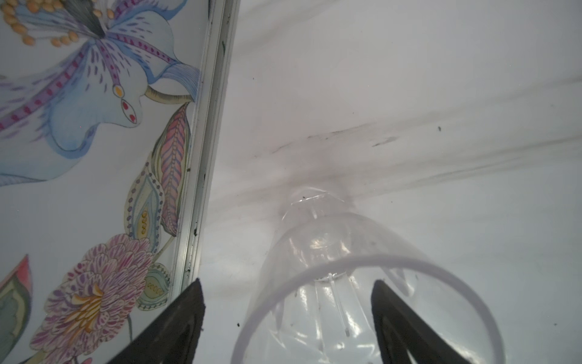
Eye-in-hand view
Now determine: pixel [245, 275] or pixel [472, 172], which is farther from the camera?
Pixel [245, 275] is further.
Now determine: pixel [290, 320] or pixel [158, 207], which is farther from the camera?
Pixel [158, 207] is further.
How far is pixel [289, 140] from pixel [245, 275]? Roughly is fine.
Somewhere around 4 inches.
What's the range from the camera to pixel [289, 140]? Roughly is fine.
6 inches.
